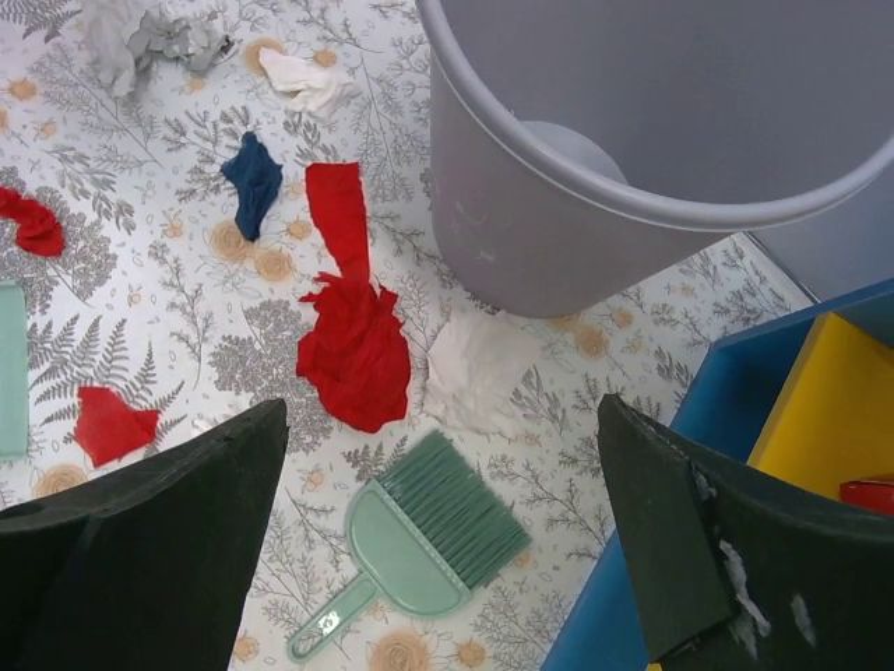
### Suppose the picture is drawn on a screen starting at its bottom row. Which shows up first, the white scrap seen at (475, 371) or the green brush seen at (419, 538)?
the green brush

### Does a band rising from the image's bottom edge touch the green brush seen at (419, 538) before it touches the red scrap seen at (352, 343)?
yes

